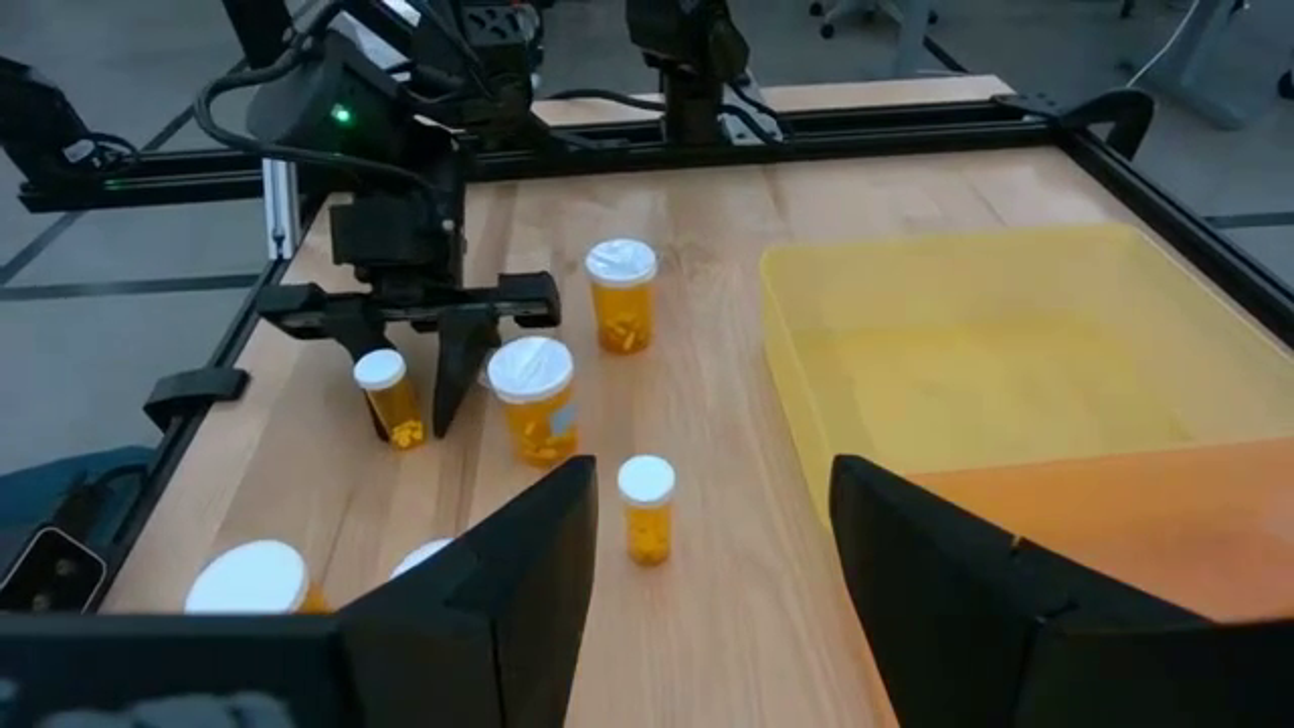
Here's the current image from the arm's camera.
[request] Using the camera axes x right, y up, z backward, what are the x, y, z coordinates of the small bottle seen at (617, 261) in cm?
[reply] (-2.1, 6.7, -41.7)
